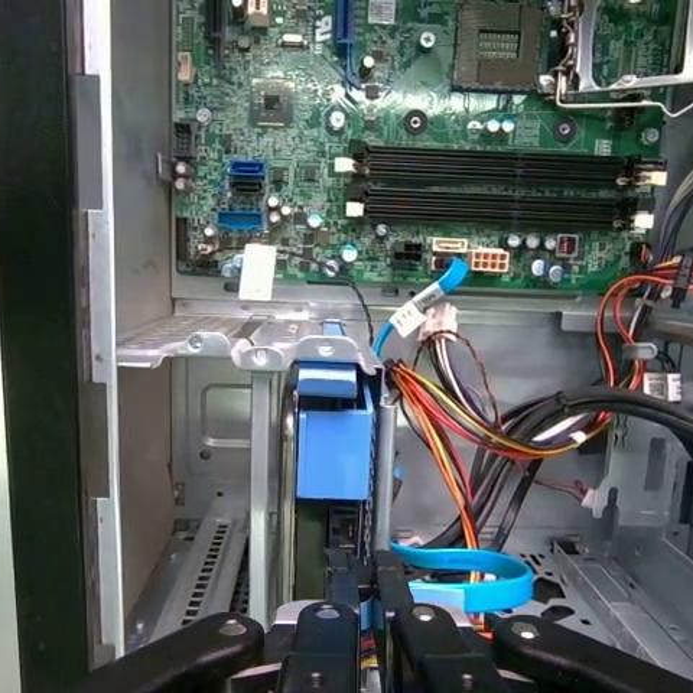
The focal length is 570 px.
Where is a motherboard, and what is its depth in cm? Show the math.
Position in the image: (383, 140)
Edges: (173, 145), (659, 145)
Size in the image = 659 - 173 = 486 px
Physical size ≈ 24.1 cm
Depth = focal length · physical size / size in the image = 570 · 24.1 / 486 = 28.3 cm
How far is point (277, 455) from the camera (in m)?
0.173
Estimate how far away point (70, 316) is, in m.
0.141
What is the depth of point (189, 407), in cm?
31.8
